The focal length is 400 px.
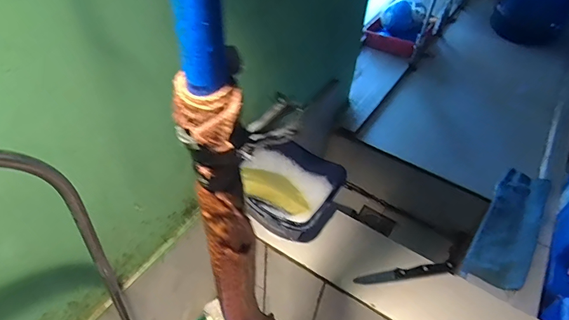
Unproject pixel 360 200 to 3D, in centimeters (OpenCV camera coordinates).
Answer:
(23.8, 12.8, 125.1)

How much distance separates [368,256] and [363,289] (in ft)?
0.204

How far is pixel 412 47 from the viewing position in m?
1.403

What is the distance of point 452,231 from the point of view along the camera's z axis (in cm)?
116.0

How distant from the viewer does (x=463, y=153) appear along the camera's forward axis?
1407 millimetres

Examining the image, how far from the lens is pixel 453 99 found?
145.0 centimetres

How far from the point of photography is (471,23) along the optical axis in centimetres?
170.7

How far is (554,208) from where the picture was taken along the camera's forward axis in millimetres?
1002

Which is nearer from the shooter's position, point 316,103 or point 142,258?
point 142,258

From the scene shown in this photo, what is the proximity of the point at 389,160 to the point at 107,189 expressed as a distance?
81.2 centimetres

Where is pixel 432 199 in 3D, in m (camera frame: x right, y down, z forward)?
(0.419, 0.113, 1.135)

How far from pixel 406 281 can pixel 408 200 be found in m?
0.563

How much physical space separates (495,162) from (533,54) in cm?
59.1

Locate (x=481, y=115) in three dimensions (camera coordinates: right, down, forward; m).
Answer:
(0.696, -0.158, 1.416)

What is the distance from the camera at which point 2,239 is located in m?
0.416

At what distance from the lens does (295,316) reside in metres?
0.966

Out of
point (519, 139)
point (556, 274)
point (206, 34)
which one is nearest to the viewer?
point (206, 34)

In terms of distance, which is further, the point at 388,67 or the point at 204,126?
the point at 388,67

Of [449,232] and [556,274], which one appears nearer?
[556,274]

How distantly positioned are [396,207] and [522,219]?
0.336 metres

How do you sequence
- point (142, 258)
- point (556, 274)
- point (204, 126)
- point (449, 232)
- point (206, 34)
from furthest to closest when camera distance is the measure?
point (449, 232)
point (556, 274)
point (142, 258)
point (204, 126)
point (206, 34)

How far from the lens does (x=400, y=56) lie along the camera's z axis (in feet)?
4.704

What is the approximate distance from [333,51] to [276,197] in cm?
59.5
